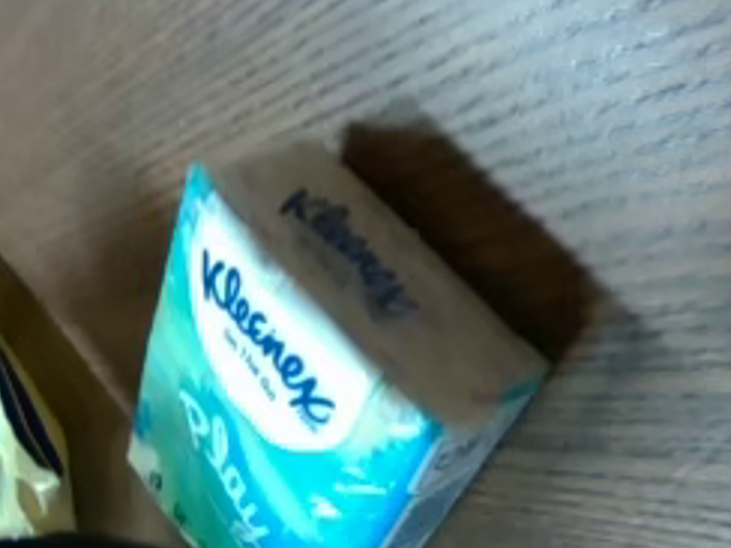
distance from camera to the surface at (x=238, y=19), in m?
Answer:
0.158 meters.
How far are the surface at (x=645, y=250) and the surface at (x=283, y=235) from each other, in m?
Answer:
0.048 meters.
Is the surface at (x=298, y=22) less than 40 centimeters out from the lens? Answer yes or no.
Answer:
Yes.
